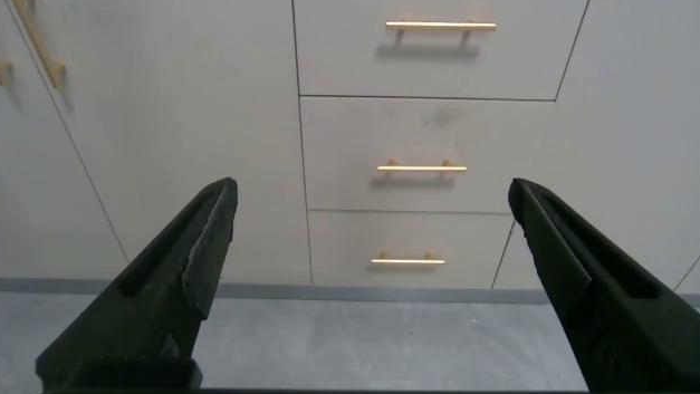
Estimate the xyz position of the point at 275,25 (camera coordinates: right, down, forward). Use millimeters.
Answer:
(-103, -237, 499)

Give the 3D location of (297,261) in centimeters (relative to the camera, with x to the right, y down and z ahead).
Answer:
(-11.3, 14.0, 78.6)

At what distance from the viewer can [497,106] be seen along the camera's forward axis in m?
0.565

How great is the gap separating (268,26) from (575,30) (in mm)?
425

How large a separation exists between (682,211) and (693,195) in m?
0.037

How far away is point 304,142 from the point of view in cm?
60.7

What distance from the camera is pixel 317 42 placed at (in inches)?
20.17

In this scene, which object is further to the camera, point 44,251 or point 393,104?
point 44,251

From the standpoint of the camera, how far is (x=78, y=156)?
0.639m

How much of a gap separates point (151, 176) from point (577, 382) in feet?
3.086

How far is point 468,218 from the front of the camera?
70.1cm

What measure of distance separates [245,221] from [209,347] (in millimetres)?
284

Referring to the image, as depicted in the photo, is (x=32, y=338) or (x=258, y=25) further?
(x=32, y=338)

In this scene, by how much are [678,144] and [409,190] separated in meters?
0.454

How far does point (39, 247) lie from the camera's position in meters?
0.784

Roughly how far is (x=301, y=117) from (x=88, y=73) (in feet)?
1.075

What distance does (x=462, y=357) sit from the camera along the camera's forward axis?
0.764 metres

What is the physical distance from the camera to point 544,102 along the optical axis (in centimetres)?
56.2

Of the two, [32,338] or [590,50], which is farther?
[32,338]

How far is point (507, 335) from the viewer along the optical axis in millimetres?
793

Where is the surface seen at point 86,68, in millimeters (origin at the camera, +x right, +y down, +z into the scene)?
(-396, -193, 542)
